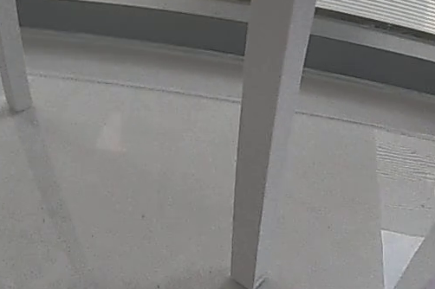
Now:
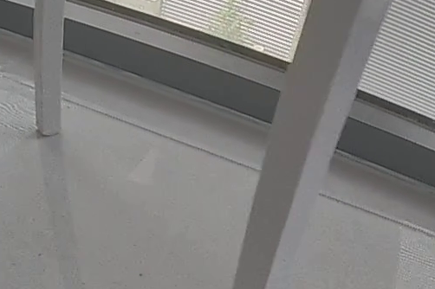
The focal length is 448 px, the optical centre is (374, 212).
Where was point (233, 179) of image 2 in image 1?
[207, 112]
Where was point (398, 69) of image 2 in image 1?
out of view
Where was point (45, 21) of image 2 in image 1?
out of view
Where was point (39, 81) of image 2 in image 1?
[1, 61]
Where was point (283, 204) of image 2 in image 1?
[268, 115]
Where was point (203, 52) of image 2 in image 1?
out of view
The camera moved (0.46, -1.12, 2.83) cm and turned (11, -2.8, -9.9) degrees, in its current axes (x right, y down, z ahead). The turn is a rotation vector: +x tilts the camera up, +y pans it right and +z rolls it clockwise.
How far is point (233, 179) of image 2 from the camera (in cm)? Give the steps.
In image 1: (207, 112)
Lens distortion: too large to triangulate
Estimated depth ~ 51.8 cm
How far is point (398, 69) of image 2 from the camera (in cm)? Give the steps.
In image 1: out of view, so can't triangulate
Estimated depth ~ 63.3 cm
